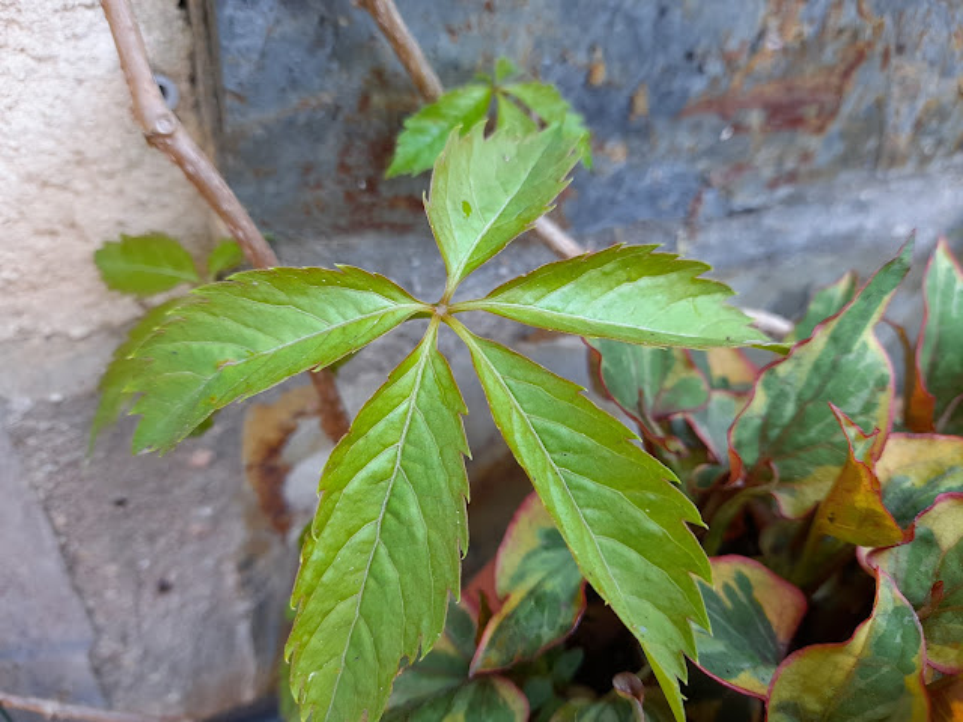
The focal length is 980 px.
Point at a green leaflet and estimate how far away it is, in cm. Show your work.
Location: (626, 300)
Edge pixels: (455, 306), (777, 345)
Apparent size = √((777 − 455)² + (345 − 306)²) = 324 px
True size ≈ 7.4 cm
Distance = focal length × true size / apparent size = 980 × 7.4 / 324 = 22.4 cm
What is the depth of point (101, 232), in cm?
28.2
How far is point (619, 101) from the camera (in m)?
0.318
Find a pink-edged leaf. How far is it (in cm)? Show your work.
Location: (808, 394)
Edge pixels: (775, 494), (911, 241)
Apparent size = √((911 − 775)² + (494 − 241)²) = 287 px
True size ≈ 7.9 cm
Distance = focal length × true size / apparent size = 980 × 7.9 / 287 = 27.0 cm
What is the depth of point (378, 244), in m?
0.321
